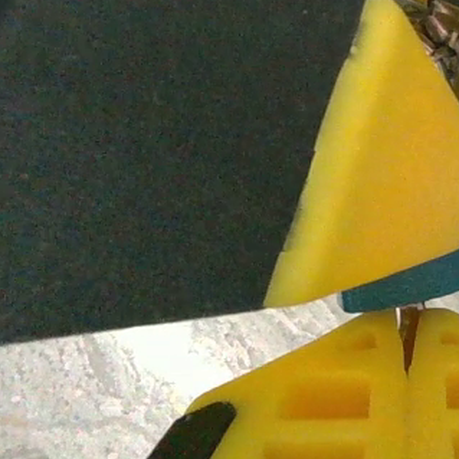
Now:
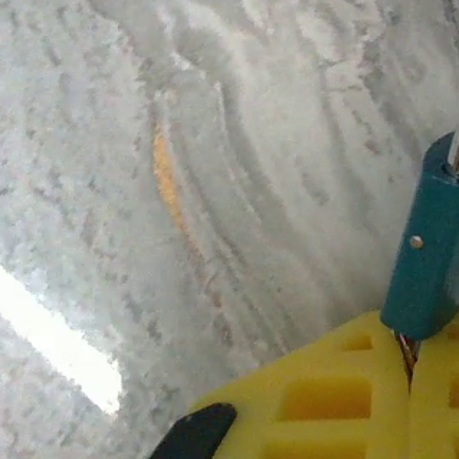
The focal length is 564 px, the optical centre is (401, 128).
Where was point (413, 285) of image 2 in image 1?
moved
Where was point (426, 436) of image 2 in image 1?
on the gripper
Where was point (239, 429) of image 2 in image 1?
on the gripper
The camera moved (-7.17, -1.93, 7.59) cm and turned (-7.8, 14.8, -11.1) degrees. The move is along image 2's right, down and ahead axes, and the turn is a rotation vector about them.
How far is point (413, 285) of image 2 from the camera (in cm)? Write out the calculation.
In image 1: it moved, so can't triangulate
Depth by eye ≈ 7.8 cm
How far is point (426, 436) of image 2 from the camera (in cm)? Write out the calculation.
In image 1: it moves with the camera, so can't triangulate
Depth by eye ≈ 5.8 cm
